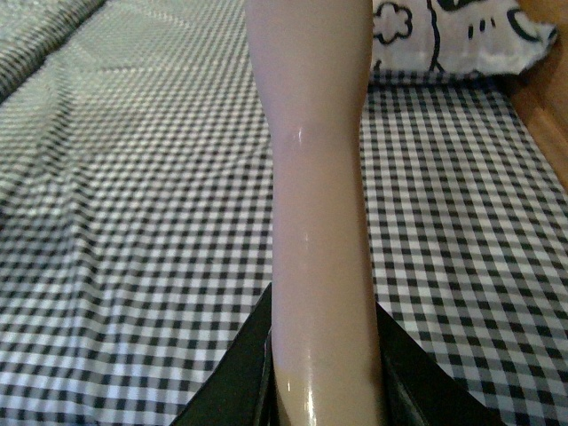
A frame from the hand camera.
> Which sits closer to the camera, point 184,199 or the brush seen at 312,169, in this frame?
The brush seen at 312,169
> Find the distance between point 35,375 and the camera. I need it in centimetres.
34.7 centimetres
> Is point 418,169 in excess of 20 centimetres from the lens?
Yes
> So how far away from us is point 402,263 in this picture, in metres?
0.387 metres
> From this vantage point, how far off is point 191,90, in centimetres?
70.5 centimetres
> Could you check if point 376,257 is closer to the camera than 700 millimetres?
Yes
